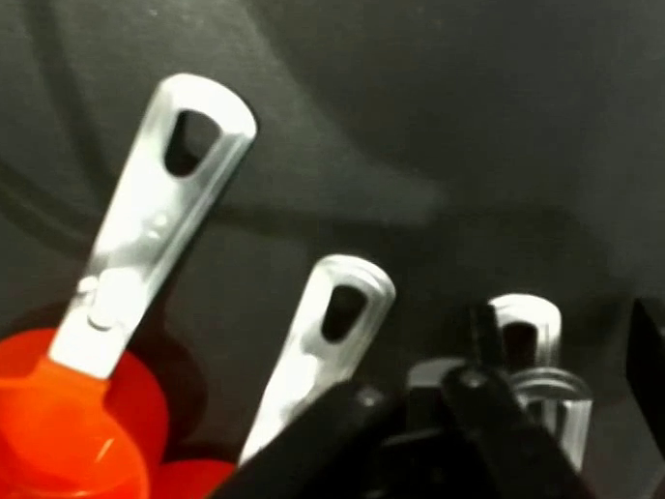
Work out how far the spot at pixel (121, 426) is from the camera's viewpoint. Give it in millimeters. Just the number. 160
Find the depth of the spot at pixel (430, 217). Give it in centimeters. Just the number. 16.3
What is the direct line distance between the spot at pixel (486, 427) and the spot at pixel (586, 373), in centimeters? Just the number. 9.1
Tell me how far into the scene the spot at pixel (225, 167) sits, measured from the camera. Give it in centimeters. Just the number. 15.4
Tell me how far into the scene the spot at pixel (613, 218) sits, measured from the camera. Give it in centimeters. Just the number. 15.7
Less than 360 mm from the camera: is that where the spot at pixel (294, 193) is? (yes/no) Yes.
